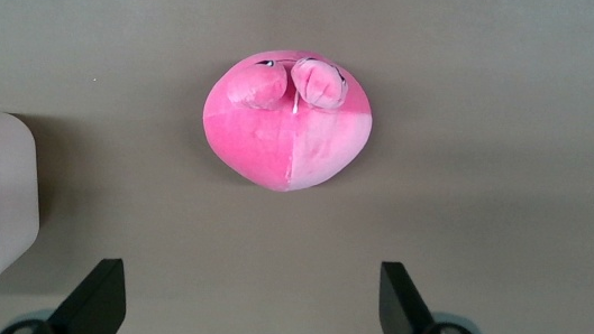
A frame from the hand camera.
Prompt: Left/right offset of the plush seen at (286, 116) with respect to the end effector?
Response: Right 1.4 cm.

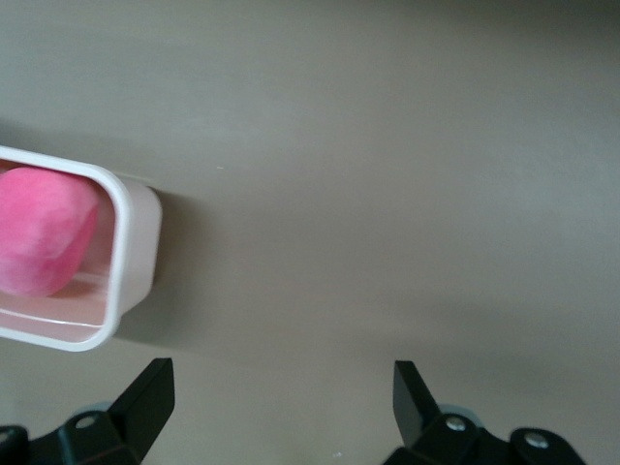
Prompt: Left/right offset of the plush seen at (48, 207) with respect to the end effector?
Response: Left 31.3 cm.

